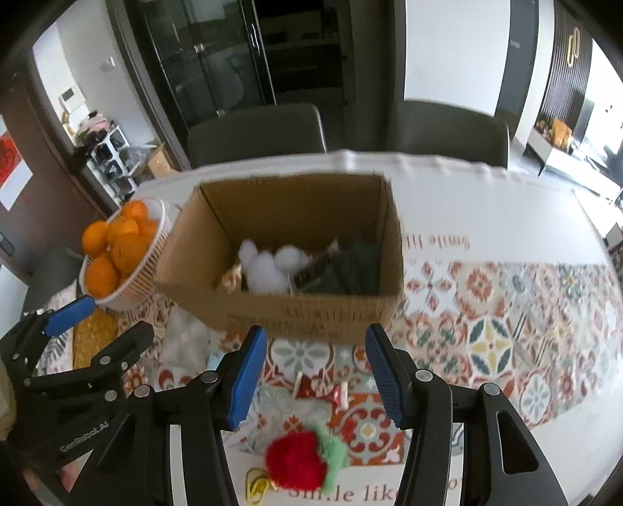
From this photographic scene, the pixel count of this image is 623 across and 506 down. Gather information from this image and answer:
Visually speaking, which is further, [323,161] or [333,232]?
[323,161]

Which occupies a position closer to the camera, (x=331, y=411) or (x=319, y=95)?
(x=331, y=411)

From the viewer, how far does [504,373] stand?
239 mm

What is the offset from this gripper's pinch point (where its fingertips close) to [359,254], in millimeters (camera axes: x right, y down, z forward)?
(53, -52, 158)

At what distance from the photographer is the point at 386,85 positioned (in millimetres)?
1087

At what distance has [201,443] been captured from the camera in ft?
0.158

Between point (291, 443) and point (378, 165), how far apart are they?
51.9 cm

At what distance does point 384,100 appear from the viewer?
1.182 m

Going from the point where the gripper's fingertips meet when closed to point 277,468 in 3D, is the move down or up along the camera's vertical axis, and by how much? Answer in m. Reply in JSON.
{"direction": "down", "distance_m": 0.176}

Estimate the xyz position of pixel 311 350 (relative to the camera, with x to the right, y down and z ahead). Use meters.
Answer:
(-0.005, 0.108, 0.300)

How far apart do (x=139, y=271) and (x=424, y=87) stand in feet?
4.662

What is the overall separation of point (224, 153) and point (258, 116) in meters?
0.135

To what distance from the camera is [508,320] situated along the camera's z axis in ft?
0.908

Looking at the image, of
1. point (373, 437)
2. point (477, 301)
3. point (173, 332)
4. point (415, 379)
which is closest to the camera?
point (415, 379)

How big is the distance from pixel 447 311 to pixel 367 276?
14.1cm

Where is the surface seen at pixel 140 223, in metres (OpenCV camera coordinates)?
(-0.355, -0.090, 0.386)

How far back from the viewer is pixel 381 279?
0.267 m

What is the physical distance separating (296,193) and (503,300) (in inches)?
13.87

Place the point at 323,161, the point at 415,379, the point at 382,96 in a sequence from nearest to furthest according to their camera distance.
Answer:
the point at 415,379, the point at 323,161, the point at 382,96

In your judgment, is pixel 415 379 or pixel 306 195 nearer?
pixel 415 379

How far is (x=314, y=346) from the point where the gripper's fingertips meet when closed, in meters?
0.186

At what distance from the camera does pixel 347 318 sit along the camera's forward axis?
196 millimetres

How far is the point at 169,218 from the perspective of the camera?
478 mm

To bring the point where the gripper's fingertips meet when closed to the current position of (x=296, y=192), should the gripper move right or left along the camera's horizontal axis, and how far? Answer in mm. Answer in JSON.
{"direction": "left", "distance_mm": 23}

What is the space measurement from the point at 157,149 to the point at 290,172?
4.637ft

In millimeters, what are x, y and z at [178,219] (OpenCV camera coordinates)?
(-157, -56, 239)

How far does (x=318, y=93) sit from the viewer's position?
2.405m
